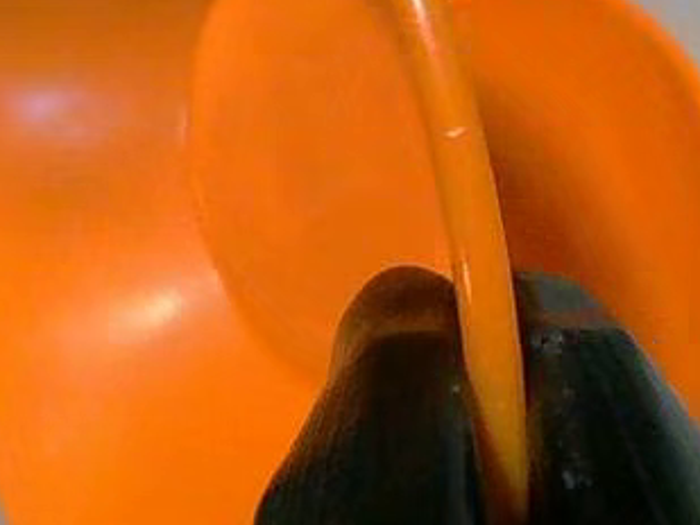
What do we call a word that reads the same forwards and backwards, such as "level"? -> A word that reads the same in both directions is called a palindrome.
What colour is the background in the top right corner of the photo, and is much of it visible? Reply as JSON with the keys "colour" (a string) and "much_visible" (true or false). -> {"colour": "grey", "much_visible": false}
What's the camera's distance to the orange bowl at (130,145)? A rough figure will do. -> 19 cm
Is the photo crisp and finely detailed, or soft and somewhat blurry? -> The photo is soft and somewhat blurry.
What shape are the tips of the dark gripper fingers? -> The tips of the fingers are rounded.
